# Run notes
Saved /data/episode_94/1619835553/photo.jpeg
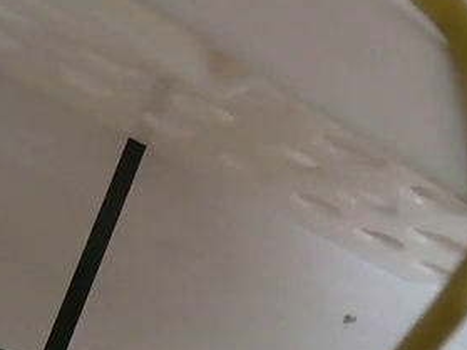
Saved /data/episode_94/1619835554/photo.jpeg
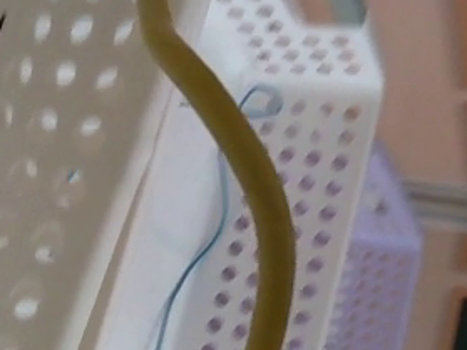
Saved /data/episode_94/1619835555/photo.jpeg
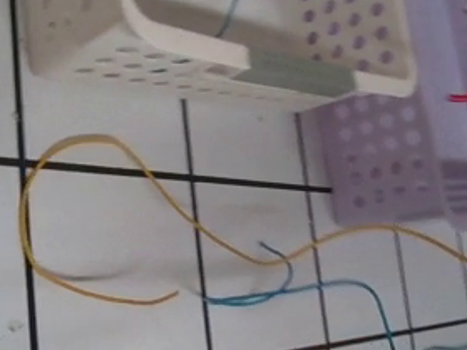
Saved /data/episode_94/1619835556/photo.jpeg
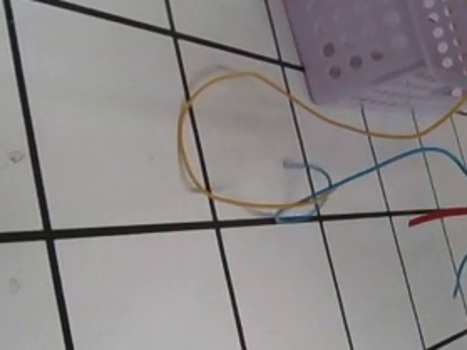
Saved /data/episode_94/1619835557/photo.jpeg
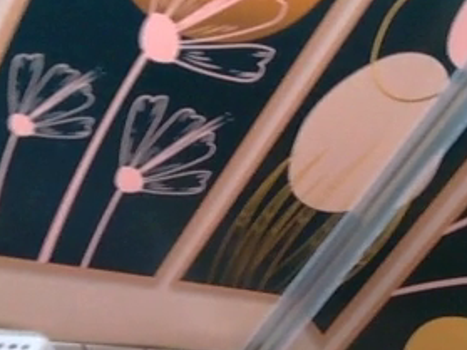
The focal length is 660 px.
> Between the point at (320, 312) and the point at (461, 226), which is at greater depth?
point at (320, 312)
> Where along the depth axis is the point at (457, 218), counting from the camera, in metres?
0.895
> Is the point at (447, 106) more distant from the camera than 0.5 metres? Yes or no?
yes
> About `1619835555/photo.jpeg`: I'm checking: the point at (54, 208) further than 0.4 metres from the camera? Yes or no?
no
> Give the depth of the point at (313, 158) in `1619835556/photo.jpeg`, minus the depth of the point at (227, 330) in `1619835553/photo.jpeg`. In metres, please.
0.287
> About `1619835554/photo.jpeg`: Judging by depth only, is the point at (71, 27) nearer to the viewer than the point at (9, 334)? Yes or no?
no
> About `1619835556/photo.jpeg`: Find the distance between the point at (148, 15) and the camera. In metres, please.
0.329
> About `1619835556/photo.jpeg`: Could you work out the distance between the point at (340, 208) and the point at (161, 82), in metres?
0.161
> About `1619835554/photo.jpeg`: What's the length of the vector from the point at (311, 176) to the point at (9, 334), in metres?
0.241
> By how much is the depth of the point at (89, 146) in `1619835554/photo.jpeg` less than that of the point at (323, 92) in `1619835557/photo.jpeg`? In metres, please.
0.641
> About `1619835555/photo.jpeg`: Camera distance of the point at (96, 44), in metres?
0.262
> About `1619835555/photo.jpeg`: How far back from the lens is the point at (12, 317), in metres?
0.266
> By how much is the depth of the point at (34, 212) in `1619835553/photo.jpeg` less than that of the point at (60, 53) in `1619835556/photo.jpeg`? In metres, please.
0.158
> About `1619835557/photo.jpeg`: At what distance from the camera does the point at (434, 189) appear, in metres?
0.928
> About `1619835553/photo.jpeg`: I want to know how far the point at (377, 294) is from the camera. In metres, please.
0.148
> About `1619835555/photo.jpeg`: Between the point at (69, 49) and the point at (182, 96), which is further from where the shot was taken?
point at (182, 96)
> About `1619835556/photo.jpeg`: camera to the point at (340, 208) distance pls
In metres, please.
0.426
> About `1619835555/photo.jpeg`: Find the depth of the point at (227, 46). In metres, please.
0.273
